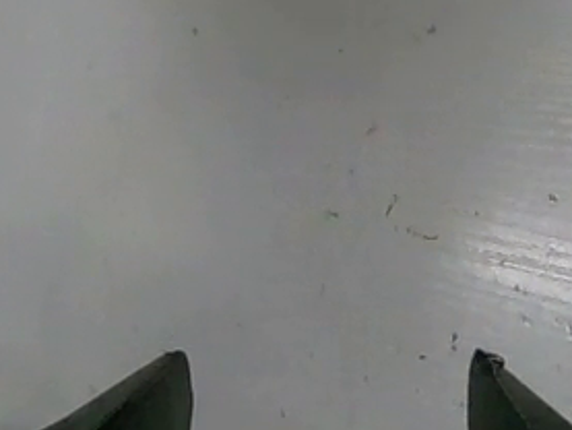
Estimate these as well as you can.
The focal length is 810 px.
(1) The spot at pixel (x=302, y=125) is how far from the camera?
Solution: 12.3in from the camera.
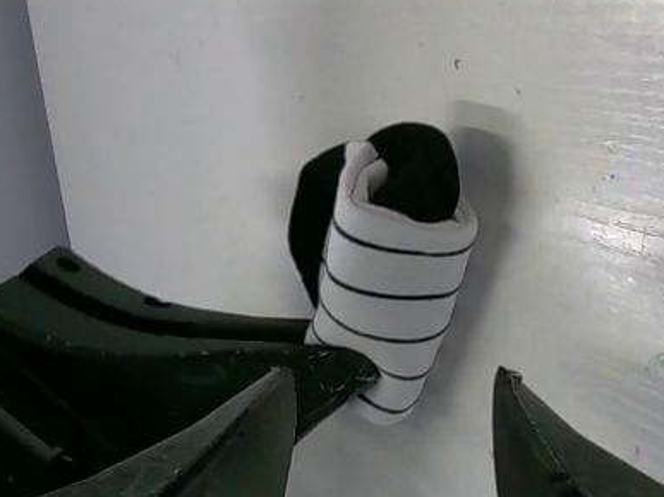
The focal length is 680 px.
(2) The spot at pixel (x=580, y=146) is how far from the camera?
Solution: 6.7in from the camera.
